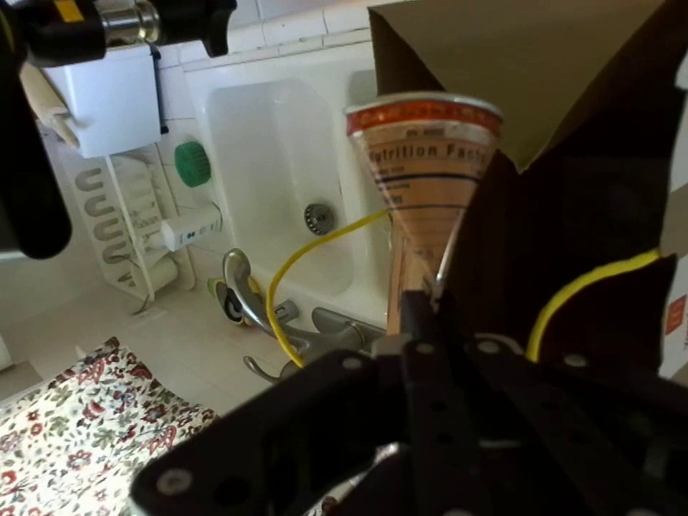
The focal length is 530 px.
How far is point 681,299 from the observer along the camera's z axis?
23.1 centimetres

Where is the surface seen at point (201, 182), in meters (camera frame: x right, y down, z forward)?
(-0.335, -0.177, 1.226)

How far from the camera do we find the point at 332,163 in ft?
3.742

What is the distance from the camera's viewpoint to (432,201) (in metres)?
0.150

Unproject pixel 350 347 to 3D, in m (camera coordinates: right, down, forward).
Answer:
(0.012, 0.167, 0.980)

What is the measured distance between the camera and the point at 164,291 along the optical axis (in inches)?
61.17

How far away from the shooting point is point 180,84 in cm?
115.0

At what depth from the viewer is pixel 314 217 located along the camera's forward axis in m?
1.254

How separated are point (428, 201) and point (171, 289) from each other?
149.9 centimetres

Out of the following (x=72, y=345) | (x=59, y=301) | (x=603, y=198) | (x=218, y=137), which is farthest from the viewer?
(x=59, y=301)

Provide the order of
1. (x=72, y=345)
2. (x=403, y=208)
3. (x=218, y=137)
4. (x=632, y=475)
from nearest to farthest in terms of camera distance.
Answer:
(x=632, y=475) → (x=403, y=208) → (x=218, y=137) → (x=72, y=345)

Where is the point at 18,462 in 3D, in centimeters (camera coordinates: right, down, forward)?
(-51.7, 32.5, 82.5)

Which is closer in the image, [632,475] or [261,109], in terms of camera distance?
[632,475]

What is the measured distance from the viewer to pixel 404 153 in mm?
148

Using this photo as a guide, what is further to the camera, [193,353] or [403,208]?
[193,353]

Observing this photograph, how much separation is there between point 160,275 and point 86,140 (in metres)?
0.458

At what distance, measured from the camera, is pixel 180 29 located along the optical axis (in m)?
0.259

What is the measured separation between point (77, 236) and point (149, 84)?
671 millimetres

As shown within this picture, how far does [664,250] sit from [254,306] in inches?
30.17

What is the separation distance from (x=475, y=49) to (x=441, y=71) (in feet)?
0.056

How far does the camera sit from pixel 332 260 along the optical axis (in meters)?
1.144

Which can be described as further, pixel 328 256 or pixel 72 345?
pixel 72 345

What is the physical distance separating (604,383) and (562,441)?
0.031 metres
